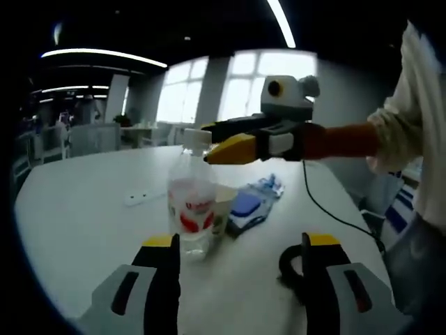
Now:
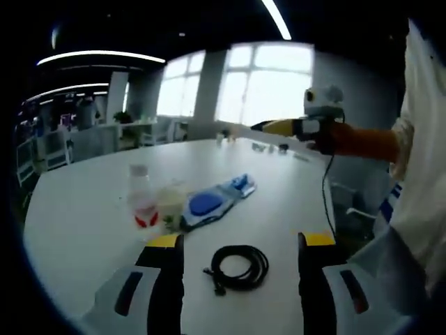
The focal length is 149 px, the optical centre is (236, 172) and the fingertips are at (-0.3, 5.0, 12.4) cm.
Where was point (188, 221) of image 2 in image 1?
[236, 223]
